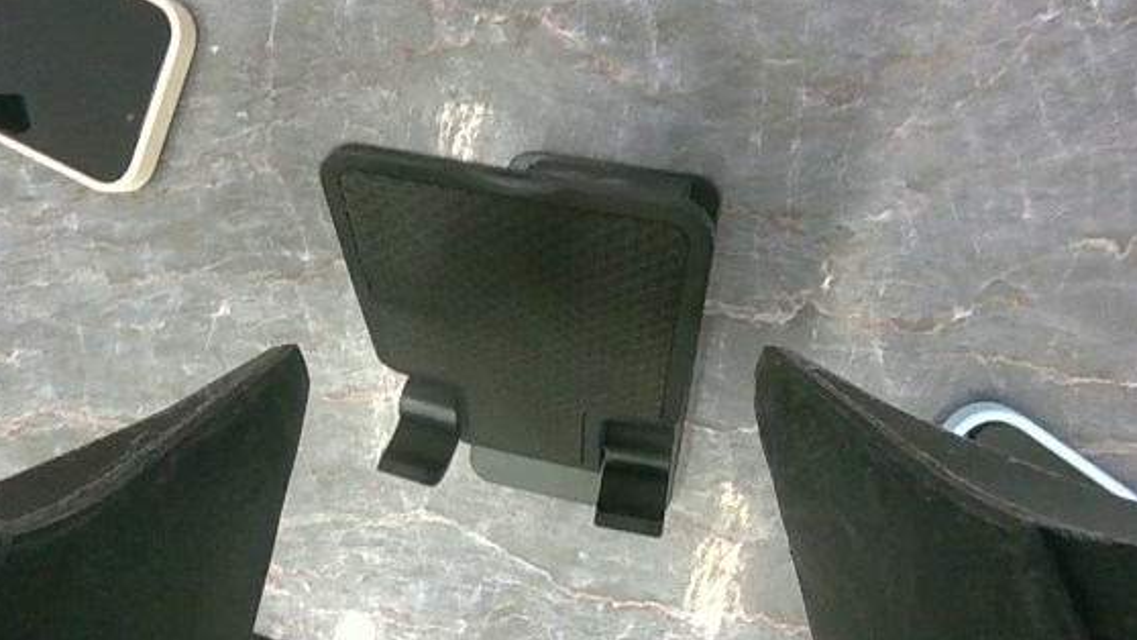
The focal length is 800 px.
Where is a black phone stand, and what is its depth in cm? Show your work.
Position in the image: (522, 304)
Endpoints: (359, 303), (696, 359)
Size in the image = sqrt((696 - 359)**2 + (359 - 303)**2) = 342 px
True size ~ 6.8 cm
Depth = focal length * true size / size in the image = 800 * 6.8 / 342 = 15.9 cm
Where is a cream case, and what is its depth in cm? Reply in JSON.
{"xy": [23, 49], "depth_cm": 29.7}
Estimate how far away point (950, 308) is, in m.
0.244
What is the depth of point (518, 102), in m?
0.268
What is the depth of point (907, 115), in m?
0.241
